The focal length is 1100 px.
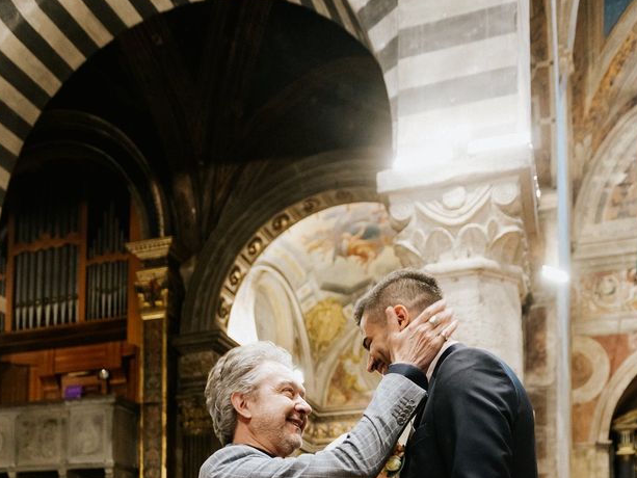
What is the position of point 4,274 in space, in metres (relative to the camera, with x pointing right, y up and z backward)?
(-3.90, -0.45, -13.67)

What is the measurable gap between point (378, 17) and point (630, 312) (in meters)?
6.31

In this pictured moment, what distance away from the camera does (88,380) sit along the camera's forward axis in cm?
1365

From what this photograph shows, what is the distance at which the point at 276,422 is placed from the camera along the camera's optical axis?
273 cm

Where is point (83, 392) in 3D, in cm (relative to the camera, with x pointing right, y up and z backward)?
(-290, -189, -1358)

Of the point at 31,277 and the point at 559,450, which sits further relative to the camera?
the point at 31,277

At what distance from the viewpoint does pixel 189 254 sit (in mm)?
12593

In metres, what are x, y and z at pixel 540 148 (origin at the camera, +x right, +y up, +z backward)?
(1.61, 0.66, -7.97)

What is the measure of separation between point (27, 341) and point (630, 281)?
7.25 meters

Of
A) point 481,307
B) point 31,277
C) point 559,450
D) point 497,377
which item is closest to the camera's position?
point 497,377

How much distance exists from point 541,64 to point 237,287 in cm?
534

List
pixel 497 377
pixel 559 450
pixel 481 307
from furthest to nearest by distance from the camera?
pixel 559 450
pixel 481 307
pixel 497 377

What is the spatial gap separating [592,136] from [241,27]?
4036 mm

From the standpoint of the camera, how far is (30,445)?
1224cm

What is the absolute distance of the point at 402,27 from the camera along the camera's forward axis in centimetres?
559

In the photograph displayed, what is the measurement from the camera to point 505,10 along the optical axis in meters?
5.39

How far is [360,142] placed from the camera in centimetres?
1225

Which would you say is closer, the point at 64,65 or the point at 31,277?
the point at 64,65

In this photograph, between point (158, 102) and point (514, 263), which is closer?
point (514, 263)

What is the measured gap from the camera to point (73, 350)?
13.7m

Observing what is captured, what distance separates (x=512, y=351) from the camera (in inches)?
195

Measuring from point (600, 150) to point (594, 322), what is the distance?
6.00 ft

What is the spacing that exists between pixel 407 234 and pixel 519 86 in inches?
34.6
